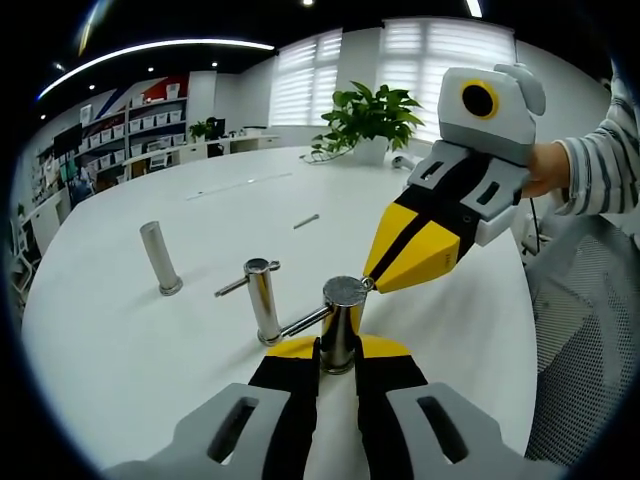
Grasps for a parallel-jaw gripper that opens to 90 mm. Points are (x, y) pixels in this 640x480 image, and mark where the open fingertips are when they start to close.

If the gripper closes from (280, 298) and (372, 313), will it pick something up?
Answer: No

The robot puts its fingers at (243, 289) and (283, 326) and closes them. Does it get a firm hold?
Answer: Yes

